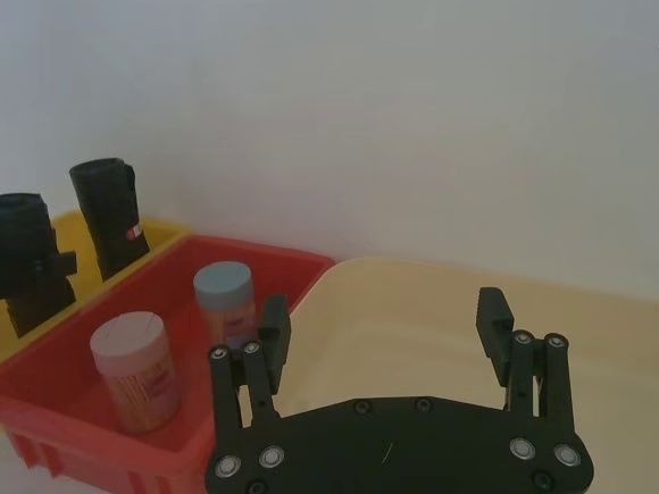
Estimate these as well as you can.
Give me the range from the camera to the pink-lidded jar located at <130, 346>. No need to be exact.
12 inches.

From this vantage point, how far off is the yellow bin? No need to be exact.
20 inches.

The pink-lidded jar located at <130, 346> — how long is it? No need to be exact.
4 inches.

